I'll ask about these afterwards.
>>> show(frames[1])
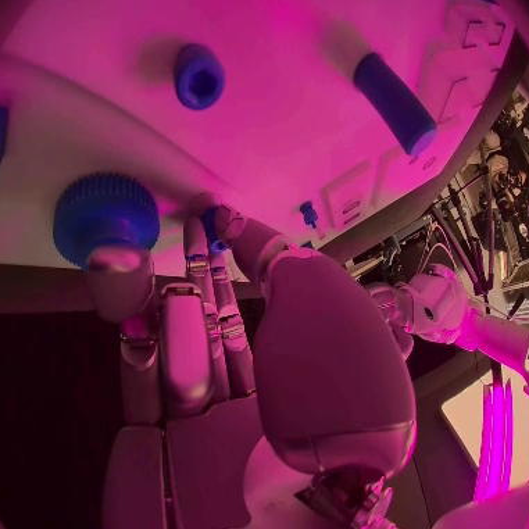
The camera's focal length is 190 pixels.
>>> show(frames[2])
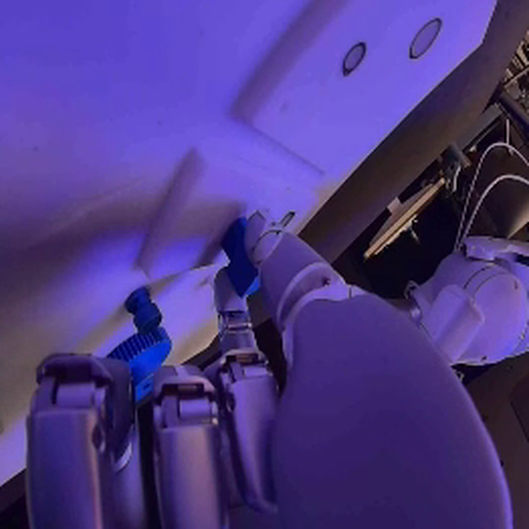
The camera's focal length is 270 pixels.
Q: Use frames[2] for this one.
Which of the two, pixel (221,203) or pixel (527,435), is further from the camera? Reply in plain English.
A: Pixel (527,435) is further.
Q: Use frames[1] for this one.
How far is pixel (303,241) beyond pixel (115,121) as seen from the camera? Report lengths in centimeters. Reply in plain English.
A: Around 21.4 cm, I think.
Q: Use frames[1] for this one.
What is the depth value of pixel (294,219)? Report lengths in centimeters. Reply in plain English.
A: 20.1 cm, roughly.
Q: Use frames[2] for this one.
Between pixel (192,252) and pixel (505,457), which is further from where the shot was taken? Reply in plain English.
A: Pixel (505,457) lies farther out.
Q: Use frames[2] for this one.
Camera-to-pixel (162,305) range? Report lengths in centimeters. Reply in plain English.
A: I'd say 16.5 cm.
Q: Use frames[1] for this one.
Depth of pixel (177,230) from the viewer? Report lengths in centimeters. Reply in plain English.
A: Close to 12.9 cm.
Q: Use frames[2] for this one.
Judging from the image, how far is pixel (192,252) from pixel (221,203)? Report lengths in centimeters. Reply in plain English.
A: Straight line: 2.5 cm.
